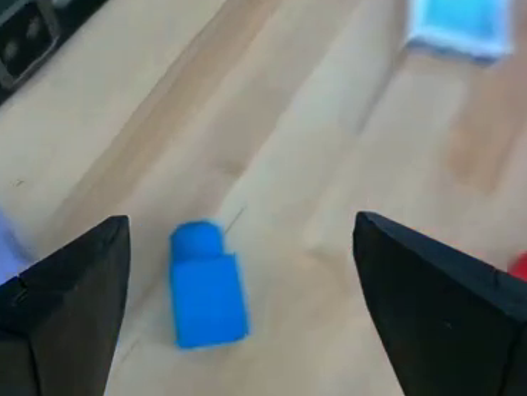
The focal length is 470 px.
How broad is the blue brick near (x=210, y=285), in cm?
Roughly 3.4 centimetres.
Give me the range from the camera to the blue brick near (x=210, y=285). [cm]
Looks like 21.4 centimetres.
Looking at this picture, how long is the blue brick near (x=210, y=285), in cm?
That's around 5.9 centimetres.
